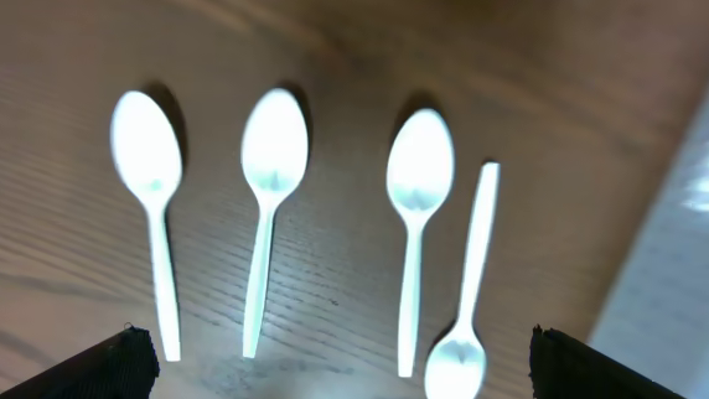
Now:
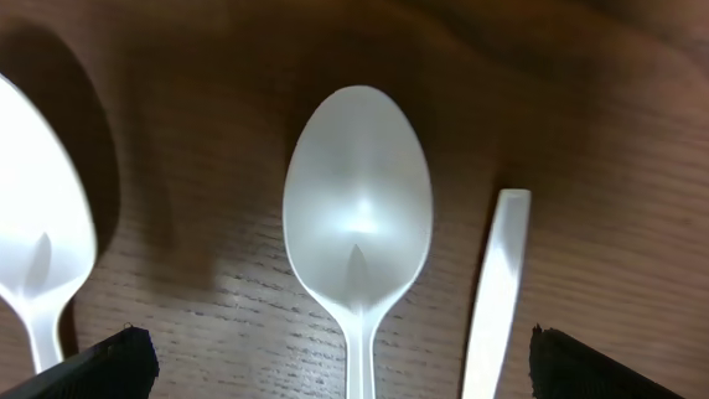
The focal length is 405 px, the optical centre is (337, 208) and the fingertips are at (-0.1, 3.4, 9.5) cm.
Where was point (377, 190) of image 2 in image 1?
[429, 161]
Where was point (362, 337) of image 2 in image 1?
[416, 229]
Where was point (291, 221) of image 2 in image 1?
[391, 172]
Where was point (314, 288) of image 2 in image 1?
[396, 201]
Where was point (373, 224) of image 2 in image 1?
[425, 178]
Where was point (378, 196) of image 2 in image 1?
[429, 164]
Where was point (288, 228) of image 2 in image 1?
[389, 175]
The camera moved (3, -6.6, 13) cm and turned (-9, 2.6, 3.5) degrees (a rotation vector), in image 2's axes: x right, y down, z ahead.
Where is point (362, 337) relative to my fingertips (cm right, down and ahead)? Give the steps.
Match in image 1: (416, 229)
Lens distortion: small
With the camera's turn undone = (416, 229) rotated by (9, -2.6, -3.5) degrees = (397, 161)
Shift in y = 161 − 337 = -176 px
Pixels from centre = 161 − 208 = -47 px
Depth = (focal length × move down − pixels from centre × move ahead) ÷ shift = (405 × (-6.6) − (-47) × 13) ÷ (-176) = (-2673 − (-611)) ÷ (-176) = -2062 ÷ (-176) = 11.7 cm
Right of the camera = (x − centre x) × depth ÷ focal length = (362 − 337) × 11.7 ÷ 405 = 0.7 cm
Down from the camera = (y − centre y) × depth ÷ focal length = (337 − 208) × 11.7 ÷ 405 = 3.7 cm
Offset = (right, down, depth) − fingertips = (0.7, 3.7, 11.7) − (-0.1, 3.4, 9.5) = (0.8, 0.3, 2.2) cm
Would closing now pinch that exact spot? no
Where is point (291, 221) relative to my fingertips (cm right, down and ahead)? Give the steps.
Match in image 1: (391, 172)
Lens distortion: small
With the camera's turn undone = (391, 172) rotated by (9, -2.6, -3.5) degrees = (369, 104)
Shift in y = 104 − 221 = -117 px
Pixels from centre = 104 − 208 = -104 px
Depth = (focal length × move down − pixels from centre × move ahead) ÷ shift = (405 × (-6.6) − (-104) × 13) ÷ (-117) = (-2673 − (-1352)) ÷ (-117) = -1321 ÷ (-117) = 11.3 cm
Right of the camera = (x − centre x) × depth ÷ focal length = (291 − 337) × 11.3 ÷ 405 = -1.3 cm
Down from the camera = (y − centre y) × depth ÷ focal length = (221 − 208) × 11.3 ÷ 405 = 0.4 cm
Offset = (right, down, depth) − fingertips = (-1.3, 0.4, 11.3) − (-0.1, 3.4, 9.5) = (-1.2, -3.0, 1.8) cm
Would closing now pinch that exact spot? no
